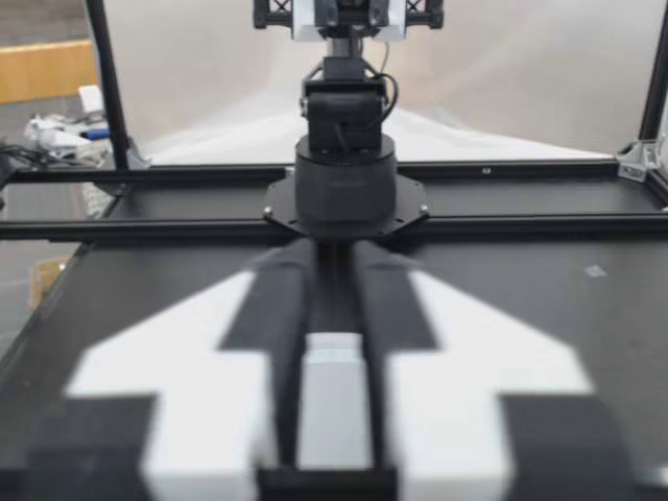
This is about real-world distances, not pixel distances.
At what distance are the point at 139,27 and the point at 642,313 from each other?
2.360 feet

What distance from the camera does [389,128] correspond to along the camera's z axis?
3.721 ft

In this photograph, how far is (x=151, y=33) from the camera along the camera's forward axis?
0.911m

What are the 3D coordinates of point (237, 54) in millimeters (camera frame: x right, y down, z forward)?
(-136, -300, 970)

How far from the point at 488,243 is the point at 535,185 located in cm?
19.1

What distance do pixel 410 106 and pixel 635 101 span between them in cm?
36.1

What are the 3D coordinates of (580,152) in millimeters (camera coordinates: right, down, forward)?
(380, -163, 1012)

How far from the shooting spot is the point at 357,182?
0.749m

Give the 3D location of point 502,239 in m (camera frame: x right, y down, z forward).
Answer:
(0.206, -0.025, 0.798)

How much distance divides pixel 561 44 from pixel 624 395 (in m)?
0.598

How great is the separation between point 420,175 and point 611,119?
0.973 feet

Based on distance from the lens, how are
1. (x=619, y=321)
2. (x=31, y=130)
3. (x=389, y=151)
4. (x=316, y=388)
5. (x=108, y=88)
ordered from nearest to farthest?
(x=316, y=388) → (x=619, y=321) → (x=389, y=151) → (x=108, y=88) → (x=31, y=130)

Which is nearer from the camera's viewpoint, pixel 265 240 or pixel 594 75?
pixel 265 240

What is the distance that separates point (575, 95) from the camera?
3.243 ft

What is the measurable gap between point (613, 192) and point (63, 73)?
352.6 centimetres

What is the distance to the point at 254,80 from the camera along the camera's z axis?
100.2cm

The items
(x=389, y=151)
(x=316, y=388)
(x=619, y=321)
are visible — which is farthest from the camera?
(x=389, y=151)

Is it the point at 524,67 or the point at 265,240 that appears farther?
the point at 524,67

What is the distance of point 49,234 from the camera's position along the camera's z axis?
819 millimetres

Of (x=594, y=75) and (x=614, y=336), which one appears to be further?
(x=594, y=75)

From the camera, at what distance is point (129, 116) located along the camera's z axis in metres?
0.955

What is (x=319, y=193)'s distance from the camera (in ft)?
2.492

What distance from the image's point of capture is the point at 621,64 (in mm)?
935
